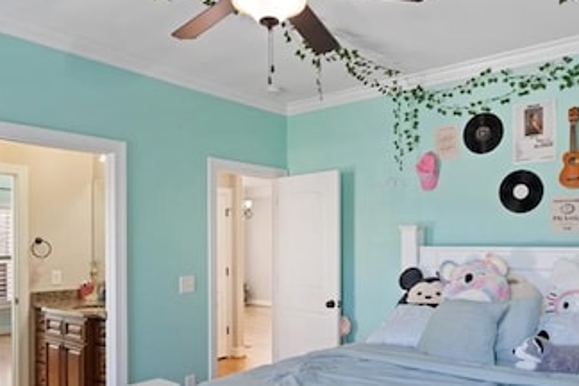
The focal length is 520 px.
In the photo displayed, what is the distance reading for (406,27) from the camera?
10.3 feet

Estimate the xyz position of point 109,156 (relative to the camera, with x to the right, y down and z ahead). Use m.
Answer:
(-1.19, -0.23, 3.59)

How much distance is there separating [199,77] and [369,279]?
2075 mm

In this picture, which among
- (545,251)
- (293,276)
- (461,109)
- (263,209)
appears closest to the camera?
(545,251)

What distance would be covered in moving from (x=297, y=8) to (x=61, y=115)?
1977 mm

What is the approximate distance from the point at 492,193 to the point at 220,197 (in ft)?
11.8

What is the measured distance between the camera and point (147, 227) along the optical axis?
3.73 m

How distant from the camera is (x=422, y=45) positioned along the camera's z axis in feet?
11.2

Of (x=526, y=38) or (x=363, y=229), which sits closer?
(x=526, y=38)

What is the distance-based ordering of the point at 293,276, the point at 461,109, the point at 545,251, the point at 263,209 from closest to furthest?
the point at 545,251 → the point at 461,109 → the point at 293,276 → the point at 263,209

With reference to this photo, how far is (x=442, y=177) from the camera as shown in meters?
3.82

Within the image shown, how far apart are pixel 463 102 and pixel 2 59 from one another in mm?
2962

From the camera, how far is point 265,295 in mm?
10324

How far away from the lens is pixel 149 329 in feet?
12.0

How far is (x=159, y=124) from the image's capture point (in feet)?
12.8

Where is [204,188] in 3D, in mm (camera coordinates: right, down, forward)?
(-654, -20, 4142)

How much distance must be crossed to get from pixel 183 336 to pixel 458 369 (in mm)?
2245

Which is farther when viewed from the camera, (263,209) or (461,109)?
(263,209)

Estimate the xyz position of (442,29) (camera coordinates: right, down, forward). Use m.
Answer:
(0.93, -0.97, 3.16)

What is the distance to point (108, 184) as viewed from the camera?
11.8ft

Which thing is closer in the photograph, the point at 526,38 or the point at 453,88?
the point at 526,38

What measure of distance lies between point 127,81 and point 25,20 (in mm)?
709

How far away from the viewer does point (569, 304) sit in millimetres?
2796
